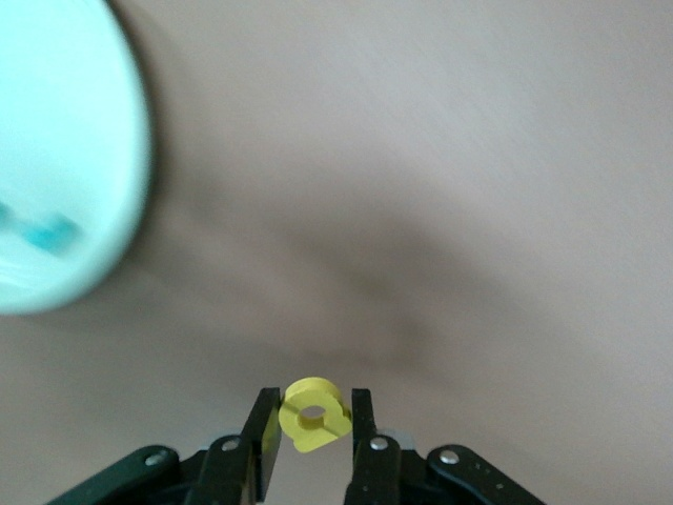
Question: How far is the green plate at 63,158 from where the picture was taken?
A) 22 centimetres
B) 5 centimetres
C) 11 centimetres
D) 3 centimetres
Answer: A)

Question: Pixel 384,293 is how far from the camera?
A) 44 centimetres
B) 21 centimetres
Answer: B)

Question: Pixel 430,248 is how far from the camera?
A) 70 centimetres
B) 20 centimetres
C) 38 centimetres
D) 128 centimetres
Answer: B)

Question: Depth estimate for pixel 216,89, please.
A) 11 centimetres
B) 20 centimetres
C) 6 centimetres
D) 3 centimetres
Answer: B)

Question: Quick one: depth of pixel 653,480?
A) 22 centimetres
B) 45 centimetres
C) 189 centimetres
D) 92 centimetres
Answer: A)

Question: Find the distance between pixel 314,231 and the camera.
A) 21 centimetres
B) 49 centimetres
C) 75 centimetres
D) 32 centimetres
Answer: A)

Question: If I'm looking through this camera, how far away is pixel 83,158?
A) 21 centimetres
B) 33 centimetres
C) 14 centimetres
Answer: A)

